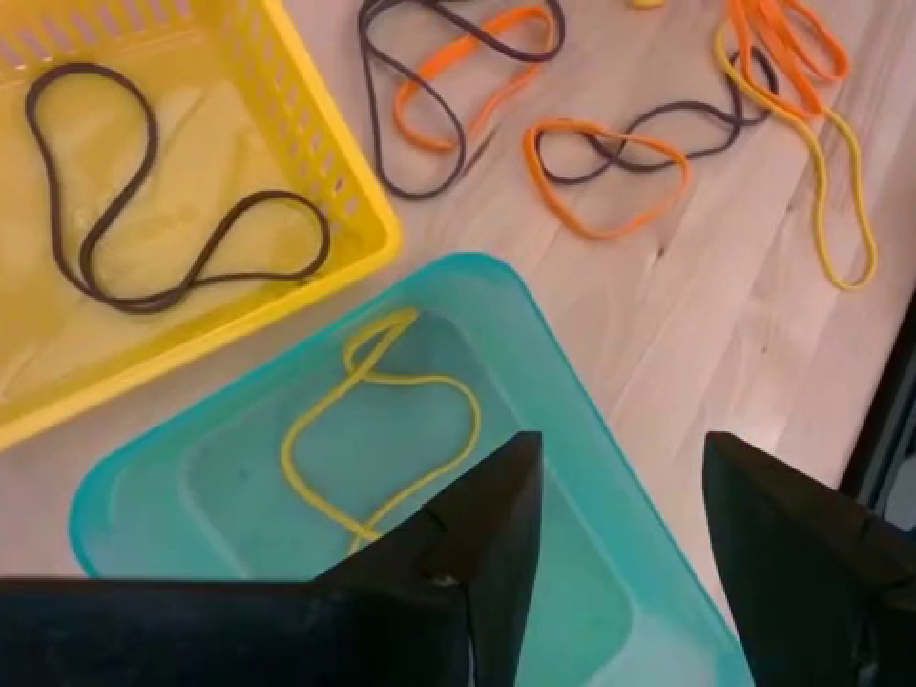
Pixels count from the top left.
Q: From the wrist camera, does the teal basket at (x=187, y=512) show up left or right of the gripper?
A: left
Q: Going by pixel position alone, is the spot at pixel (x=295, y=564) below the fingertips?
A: yes
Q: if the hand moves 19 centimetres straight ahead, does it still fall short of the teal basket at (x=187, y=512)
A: no
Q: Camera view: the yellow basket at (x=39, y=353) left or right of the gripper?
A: left
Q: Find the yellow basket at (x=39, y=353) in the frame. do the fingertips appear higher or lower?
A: lower
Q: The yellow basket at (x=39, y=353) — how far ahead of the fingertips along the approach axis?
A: roughly 3.2 inches
